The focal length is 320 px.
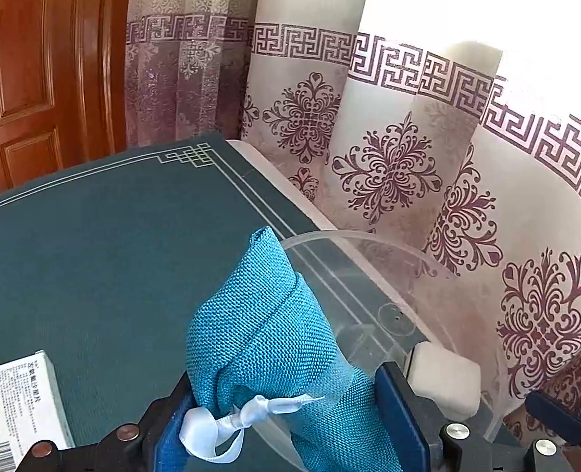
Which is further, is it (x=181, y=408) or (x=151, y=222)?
(x=151, y=222)

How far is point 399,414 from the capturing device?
0.262 feet

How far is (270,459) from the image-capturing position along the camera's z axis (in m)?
0.162

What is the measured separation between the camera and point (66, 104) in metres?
0.679

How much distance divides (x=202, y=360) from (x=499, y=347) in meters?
0.247

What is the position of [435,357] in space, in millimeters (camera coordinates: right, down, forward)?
(107, 86, 206)

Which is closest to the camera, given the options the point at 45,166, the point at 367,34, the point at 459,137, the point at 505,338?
the point at 505,338

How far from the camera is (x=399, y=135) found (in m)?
0.307

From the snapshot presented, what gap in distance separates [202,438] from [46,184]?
43.9 centimetres

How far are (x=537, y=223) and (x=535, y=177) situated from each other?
0.119ft

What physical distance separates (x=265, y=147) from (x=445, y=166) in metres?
0.268

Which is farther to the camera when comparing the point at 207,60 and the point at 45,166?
the point at 45,166

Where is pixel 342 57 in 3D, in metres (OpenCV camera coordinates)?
(0.071, -0.258, 0.404)

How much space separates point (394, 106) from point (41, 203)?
16.56 inches

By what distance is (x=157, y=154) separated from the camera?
43.8 cm

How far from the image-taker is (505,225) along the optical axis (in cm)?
22.6

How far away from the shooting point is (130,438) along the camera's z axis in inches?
2.50

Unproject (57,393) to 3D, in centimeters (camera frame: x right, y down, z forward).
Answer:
(-15.5, 9.6, 15.0)

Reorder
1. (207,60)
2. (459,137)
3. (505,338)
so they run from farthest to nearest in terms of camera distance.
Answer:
(207,60), (459,137), (505,338)

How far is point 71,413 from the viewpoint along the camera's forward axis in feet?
0.509

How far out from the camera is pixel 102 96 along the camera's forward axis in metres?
0.733

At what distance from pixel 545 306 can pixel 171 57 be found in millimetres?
570

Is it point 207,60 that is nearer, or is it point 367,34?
point 367,34
